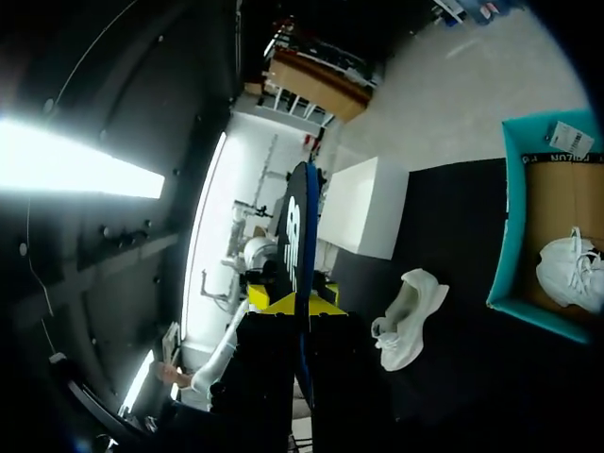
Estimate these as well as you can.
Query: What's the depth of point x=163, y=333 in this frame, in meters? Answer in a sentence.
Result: Point x=163, y=333 has a depth from the camera of 3.980 meters.
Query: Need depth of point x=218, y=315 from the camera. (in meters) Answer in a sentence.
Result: From where the picture was taken, point x=218, y=315 is about 4.870 meters away.
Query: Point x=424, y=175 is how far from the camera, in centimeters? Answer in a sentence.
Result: Point x=424, y=175 sits 53.4 centimeters from the camera.
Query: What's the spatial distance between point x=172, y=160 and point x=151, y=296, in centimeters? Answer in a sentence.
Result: The vector from point x=172, y=160 to point x=151, y=296 has a length of 356.2 centimeters.
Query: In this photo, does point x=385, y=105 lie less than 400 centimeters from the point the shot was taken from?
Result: Yep.
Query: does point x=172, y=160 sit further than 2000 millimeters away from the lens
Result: Yep.
